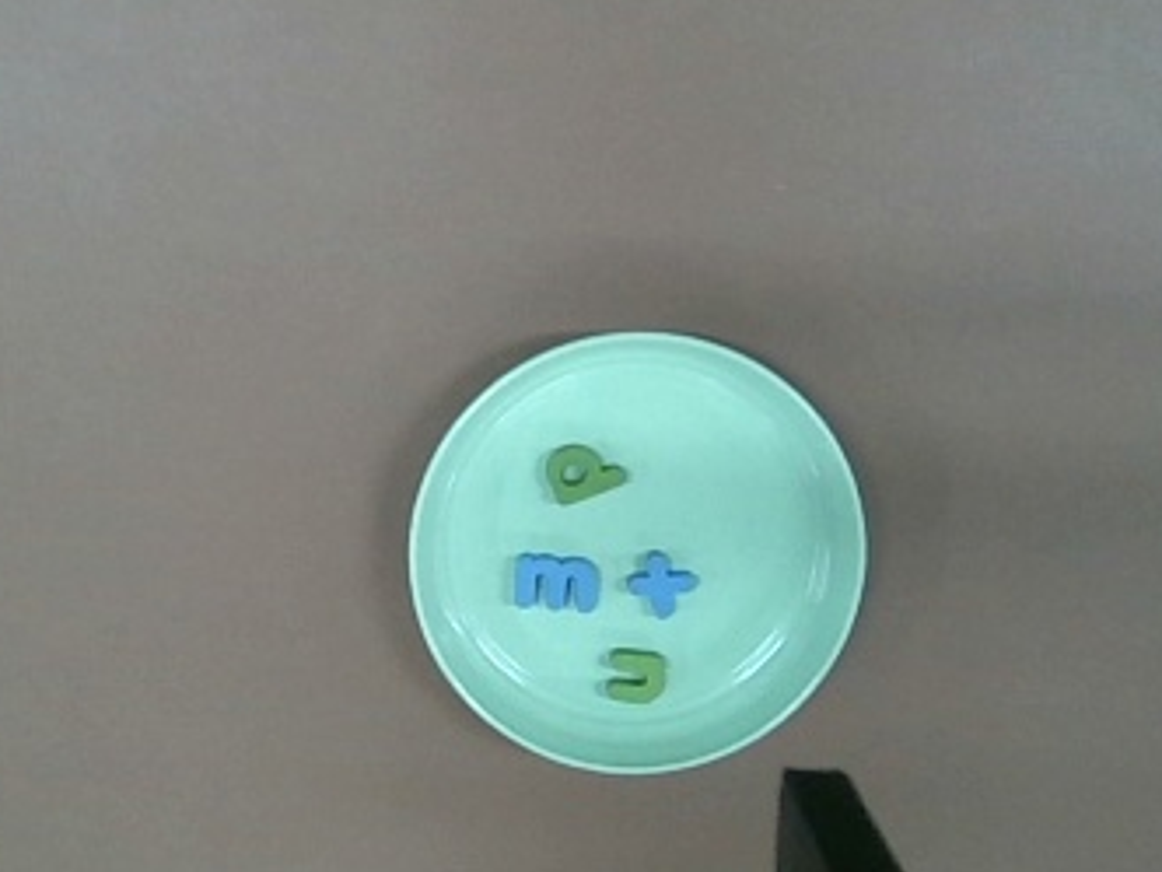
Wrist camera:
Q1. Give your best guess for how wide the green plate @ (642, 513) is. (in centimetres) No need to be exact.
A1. Looks like 20 centimetres.

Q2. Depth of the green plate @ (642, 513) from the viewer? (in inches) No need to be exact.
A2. Roughly 24 inches.

